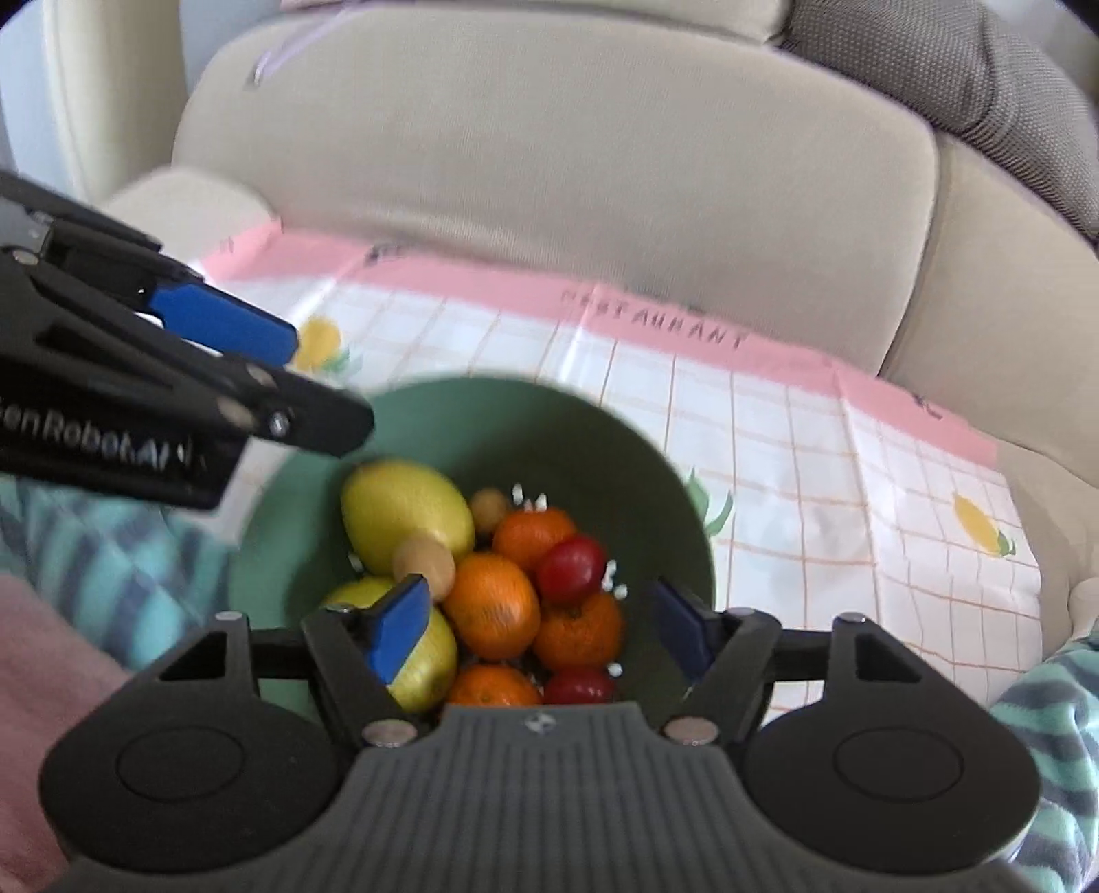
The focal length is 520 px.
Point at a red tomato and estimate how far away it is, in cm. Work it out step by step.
Pixel: (572, 569)
Edges: (540, 596), (601, 548)
Size in the image = sqrt((601 - 540)^2 + (596 - 548)^2) = 78 px
Physical size ≈ 3.4 cm
Depth = focal length * physical size / size in the image = 520 * 3.4 / 78 = 22.7 cm
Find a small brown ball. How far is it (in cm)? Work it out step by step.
Pixel: (424, 560)
Edges: (396, 550), (454, 581)
Size in the image = sqrt((454 - 396)^2 + (581 - 550)^2) = 66 px
Physical size ≈ 2.8 cm
Depth = focal length * physical size / size in the image = 520 * 2.8 / 66 = 22.1 cm
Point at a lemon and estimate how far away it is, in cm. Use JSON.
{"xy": [407, 517], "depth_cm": 22.6}
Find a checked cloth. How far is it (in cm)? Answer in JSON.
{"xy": [811, 475], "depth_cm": 32.7}
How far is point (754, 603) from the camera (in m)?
0.264
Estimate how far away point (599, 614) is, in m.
0.228
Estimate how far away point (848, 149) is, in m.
0.370
